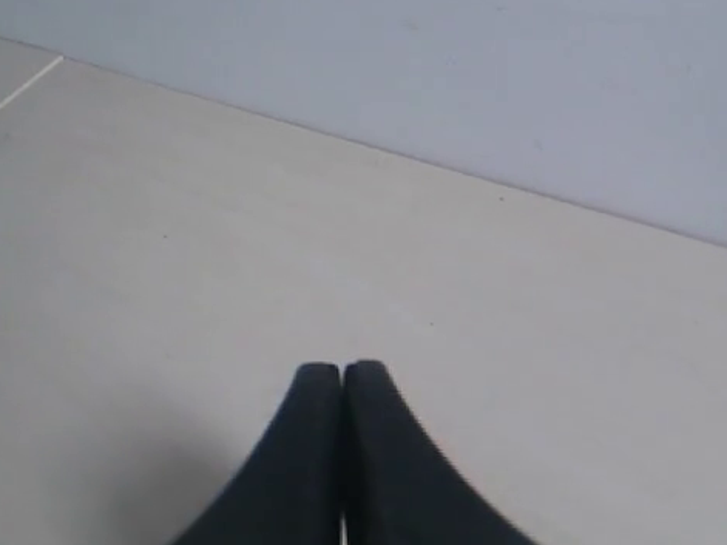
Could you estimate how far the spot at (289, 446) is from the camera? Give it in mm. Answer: about 91 mm
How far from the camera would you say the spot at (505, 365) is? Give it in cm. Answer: about 45.4 cm
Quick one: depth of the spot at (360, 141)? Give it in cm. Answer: about 61.9 cm
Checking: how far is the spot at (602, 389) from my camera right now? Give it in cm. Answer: about 43.0 cm
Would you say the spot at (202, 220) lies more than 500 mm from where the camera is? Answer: yes
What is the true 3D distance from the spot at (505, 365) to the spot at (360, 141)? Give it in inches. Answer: about 9.7 in
